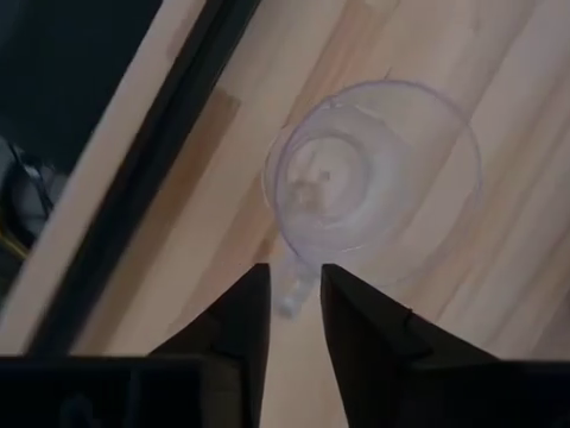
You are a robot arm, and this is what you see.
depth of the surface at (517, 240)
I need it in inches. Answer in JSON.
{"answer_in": 9.1}
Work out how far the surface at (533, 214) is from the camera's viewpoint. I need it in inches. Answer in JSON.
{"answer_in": 9.1}
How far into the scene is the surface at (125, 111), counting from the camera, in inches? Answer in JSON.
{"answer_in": 7.2}
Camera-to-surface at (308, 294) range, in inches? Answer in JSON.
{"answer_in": 8.5}
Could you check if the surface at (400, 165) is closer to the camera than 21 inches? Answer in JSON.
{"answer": true}
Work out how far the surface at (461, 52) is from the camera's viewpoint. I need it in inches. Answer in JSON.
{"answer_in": 8.3}
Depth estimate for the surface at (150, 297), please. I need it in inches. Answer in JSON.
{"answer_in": 8.0}
